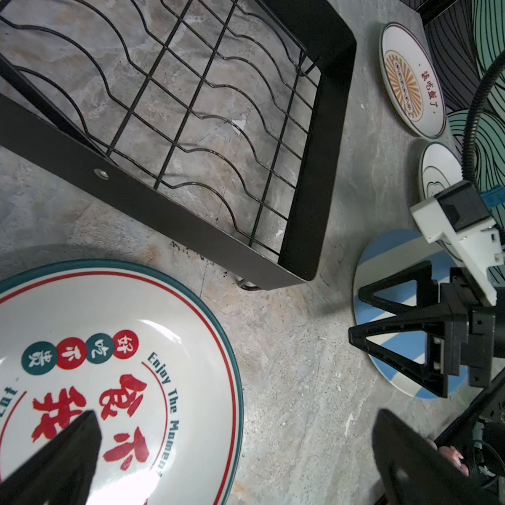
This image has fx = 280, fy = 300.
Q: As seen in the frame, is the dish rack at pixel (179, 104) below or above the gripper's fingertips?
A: above
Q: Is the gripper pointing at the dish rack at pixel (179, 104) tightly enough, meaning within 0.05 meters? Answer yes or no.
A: no
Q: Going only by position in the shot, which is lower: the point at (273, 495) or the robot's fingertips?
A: the point at (273, 495)
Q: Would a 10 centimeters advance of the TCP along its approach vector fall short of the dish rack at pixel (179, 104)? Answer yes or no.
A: yes
